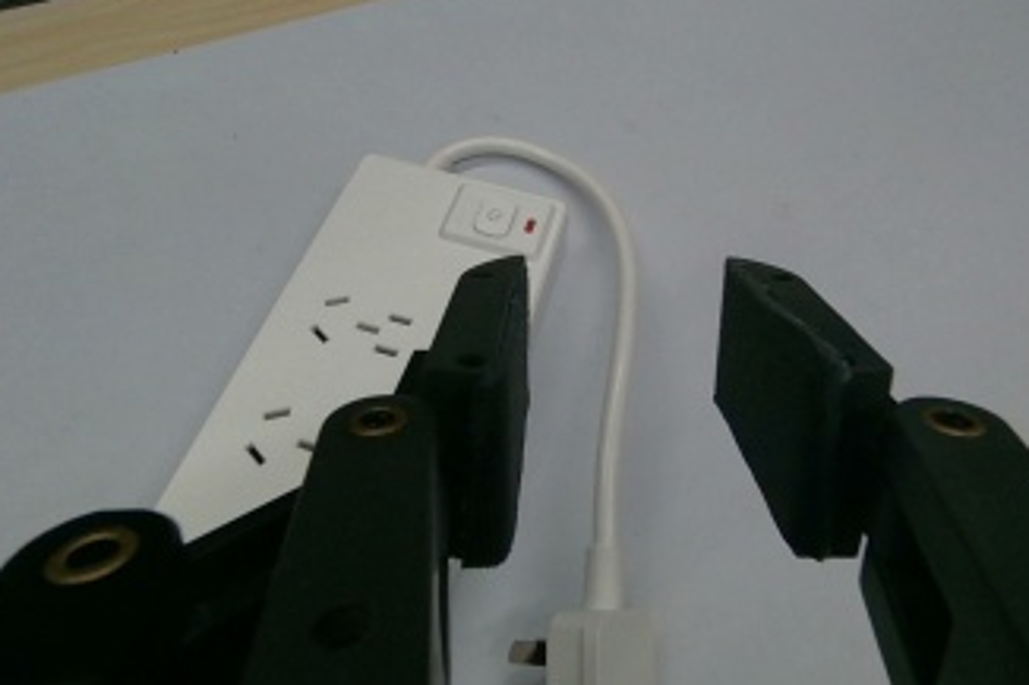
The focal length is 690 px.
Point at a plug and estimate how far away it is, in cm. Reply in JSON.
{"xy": [598, 651], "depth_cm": 17.2}
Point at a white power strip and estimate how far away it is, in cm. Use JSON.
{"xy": [421, 222], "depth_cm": 25.7}
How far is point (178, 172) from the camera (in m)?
0.29
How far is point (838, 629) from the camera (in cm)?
21.4
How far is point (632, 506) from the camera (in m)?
0.23
